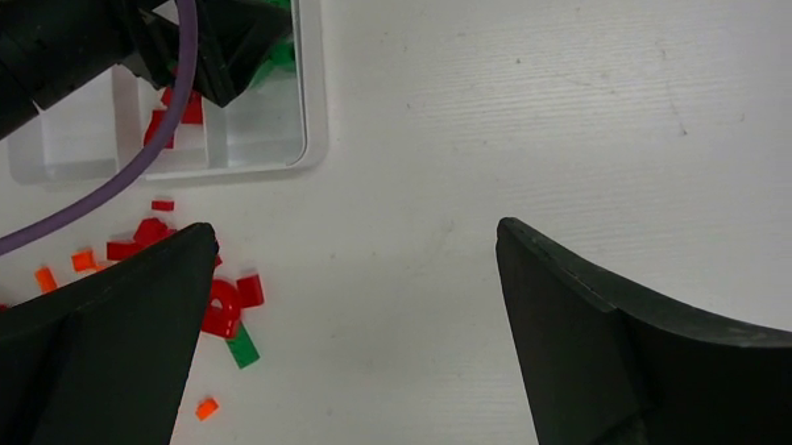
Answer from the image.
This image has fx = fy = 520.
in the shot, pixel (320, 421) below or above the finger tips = below
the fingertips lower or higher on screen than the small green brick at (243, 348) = higher
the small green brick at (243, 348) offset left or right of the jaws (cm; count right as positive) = -9.9
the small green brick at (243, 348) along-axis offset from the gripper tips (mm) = 74
